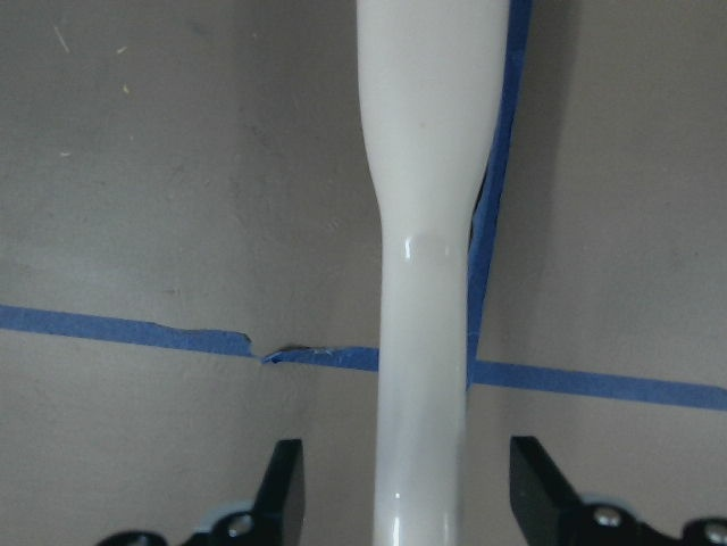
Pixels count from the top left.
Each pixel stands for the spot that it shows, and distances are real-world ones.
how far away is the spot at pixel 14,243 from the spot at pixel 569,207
Looks like 21.1 centimeters.

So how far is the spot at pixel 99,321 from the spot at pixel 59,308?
1.6 centimeters

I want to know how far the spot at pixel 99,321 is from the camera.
I'd say 20.9 centimeters.

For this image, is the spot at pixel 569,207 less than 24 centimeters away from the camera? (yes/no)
Yes

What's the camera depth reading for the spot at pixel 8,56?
It's 18.7 centimeters away.

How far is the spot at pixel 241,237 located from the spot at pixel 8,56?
Somewhere around 10.3 centimeters.

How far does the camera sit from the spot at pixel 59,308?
20.9 centimeters, roughly.

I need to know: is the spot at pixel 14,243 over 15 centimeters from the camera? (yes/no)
Yes

